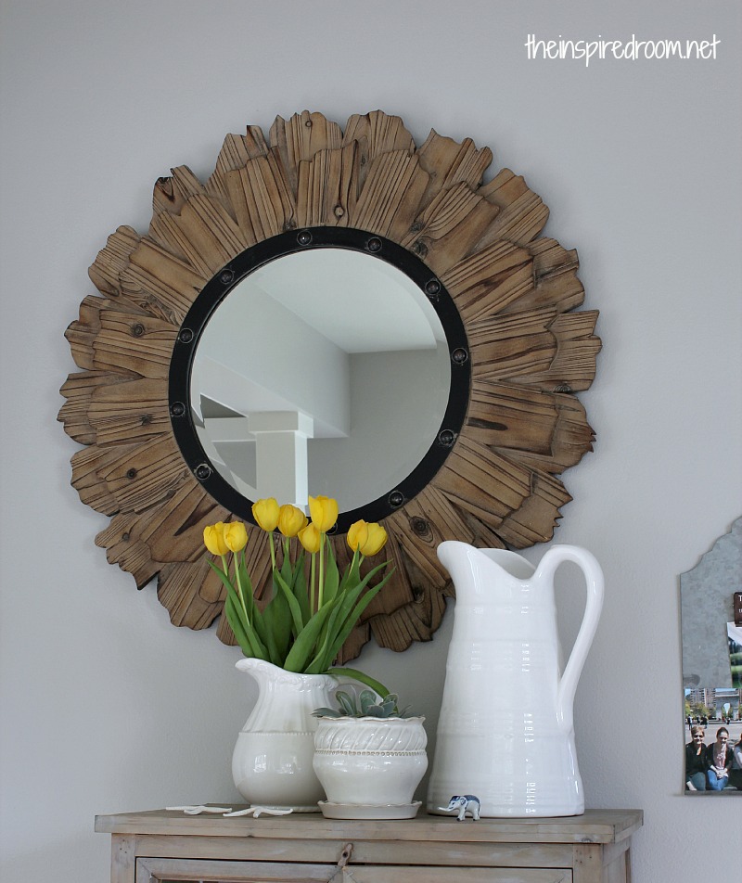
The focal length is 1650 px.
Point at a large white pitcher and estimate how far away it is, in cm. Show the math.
Pixel: (511, 685)
Opposite edges: (505, 815), (515, 554)
Size in pixels = sqrt((515 - 505)^2 + (815 - 554)^2) = 261 px
True size ≈ 34.3 cm
Depth = focal length * true size / size in pixels = 1650 * 34.3 / 261 = 216.8 cm
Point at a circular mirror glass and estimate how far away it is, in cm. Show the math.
Pixel: (321, 379)
Opposite edges: (215, 468), (423, 292)
Size in pixels = sqrt((423 - 215)^2 + (468 - 292)^2) = 272 px
True size ≈ 40.8 cm
Depth = focal length * true size / size in pixels = 1650 * 40.8 / 272 = 247.5 cm
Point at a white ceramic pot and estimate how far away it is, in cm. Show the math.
Pixel: (280, 737)
Opposite edges: (275, 806), (286, 671)
Size in pixels = sqrt((286 - 275)^2 + (806 - 671)^2) = 135 px
True size ≈ 18.3 cm
Depth = focal length * true size / size in pixels = 1650 * 18.3 / 135 = 223.7 cm
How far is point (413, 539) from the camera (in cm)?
241.3
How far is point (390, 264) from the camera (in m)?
2.484
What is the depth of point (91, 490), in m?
2.555
